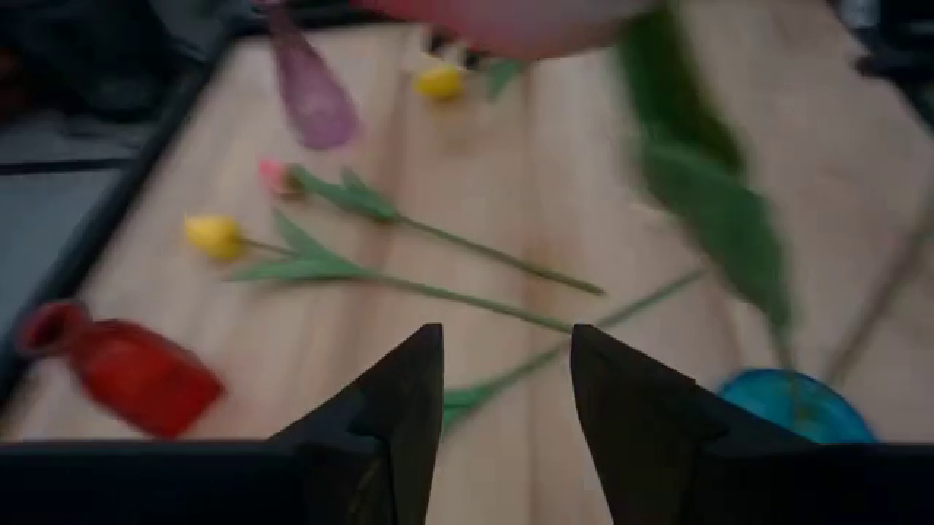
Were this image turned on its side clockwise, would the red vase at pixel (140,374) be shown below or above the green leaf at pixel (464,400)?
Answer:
Above.
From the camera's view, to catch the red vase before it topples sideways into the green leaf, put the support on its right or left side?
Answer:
Right.
